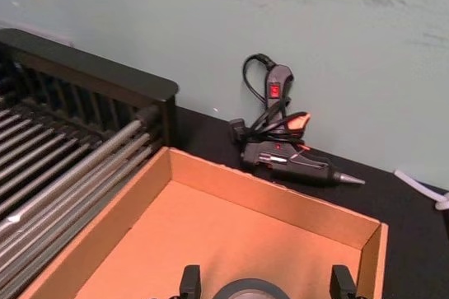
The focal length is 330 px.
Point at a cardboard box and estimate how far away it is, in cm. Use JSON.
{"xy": [188, 210], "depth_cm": 29.5}
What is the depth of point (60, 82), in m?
0.314
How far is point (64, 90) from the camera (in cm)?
32.0
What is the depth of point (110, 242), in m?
0.252
